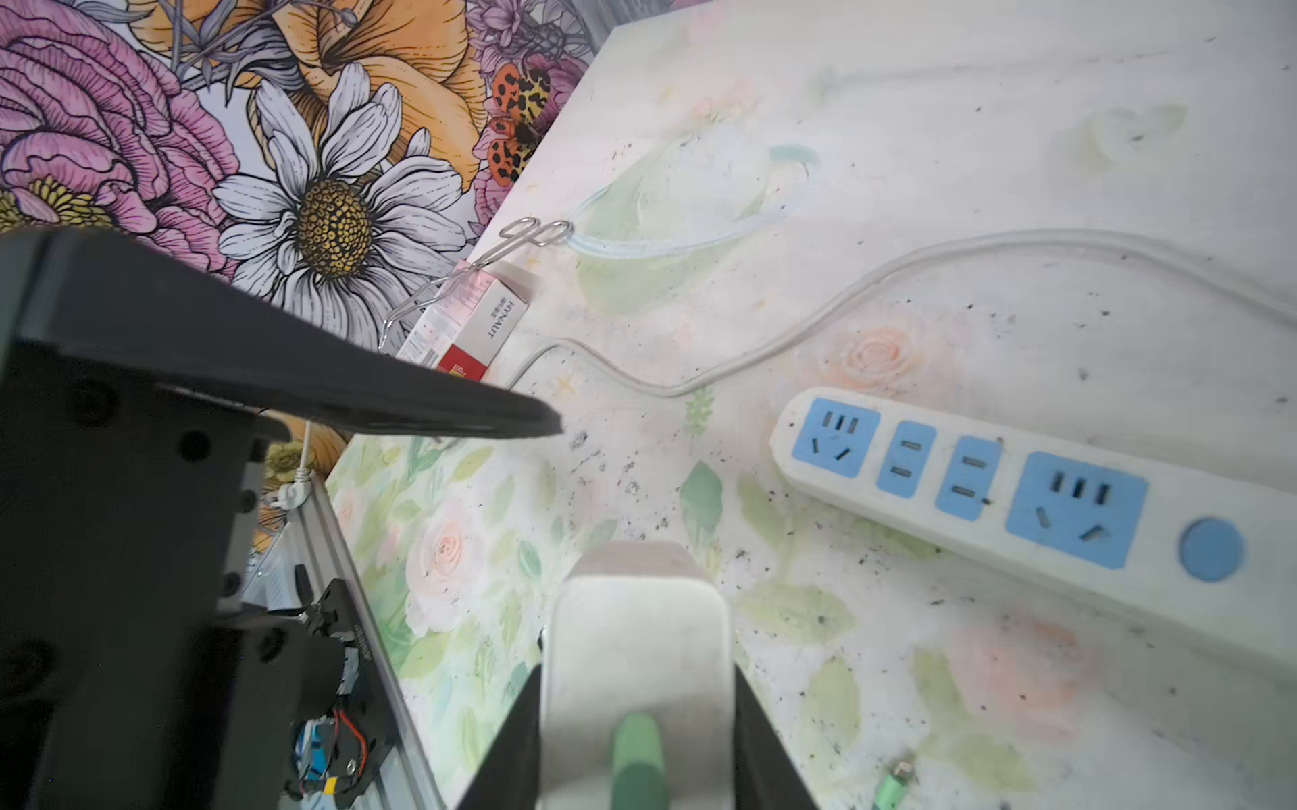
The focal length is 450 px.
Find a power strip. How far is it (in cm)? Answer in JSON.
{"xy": [1173, 541], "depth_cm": 15.6}
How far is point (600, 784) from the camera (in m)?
0.076
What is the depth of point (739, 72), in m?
0.438
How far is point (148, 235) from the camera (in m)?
0.474
